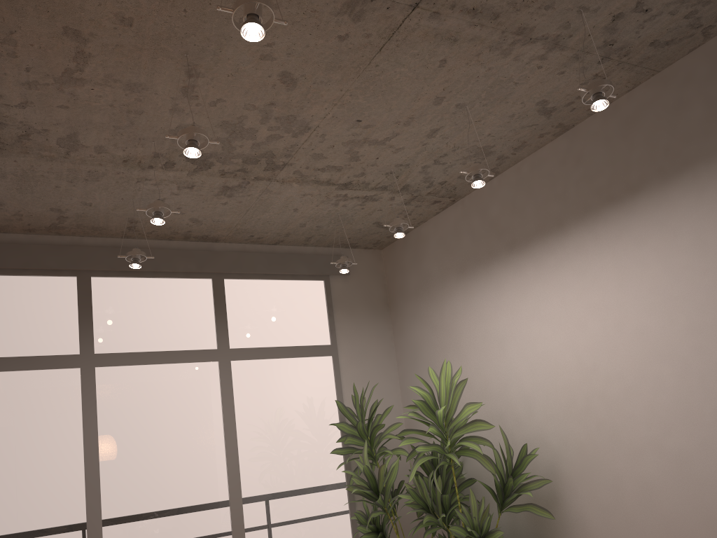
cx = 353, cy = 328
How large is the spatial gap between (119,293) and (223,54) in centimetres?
252

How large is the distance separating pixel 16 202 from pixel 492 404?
11.6 ft

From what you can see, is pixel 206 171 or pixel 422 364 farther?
pixel 422 364

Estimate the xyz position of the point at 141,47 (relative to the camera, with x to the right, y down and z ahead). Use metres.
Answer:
(-0.90, -1.20, 2.63)

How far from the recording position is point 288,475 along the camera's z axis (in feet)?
16.5

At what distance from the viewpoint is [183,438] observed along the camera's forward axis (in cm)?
473

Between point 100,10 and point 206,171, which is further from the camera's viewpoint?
point 206,171

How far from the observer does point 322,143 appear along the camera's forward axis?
12.0ft

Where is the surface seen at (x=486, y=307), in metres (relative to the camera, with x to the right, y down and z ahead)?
(0.99, -0.16, 4.61)

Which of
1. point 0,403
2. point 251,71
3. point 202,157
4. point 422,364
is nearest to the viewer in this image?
point 251,71

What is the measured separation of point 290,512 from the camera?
4990 millimetres

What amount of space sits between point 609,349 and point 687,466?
767mm

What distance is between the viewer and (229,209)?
4.50m

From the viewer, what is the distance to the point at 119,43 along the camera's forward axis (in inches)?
102

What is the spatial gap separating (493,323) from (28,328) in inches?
132

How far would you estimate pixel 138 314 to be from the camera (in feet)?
15.6

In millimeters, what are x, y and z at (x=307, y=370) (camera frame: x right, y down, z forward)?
(-404, 354, 5313)

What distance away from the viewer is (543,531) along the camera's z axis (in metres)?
4.15

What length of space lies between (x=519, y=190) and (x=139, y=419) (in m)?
3.21

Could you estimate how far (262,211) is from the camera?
4.61 m

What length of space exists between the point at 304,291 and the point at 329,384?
0.84 metres

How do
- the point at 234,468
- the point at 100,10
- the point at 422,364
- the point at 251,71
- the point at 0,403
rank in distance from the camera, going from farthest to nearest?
1. the point at 422,364
2. the point at 234,468
3. the point at 0,403
4. the point at 251,71
5. the point at 100,10
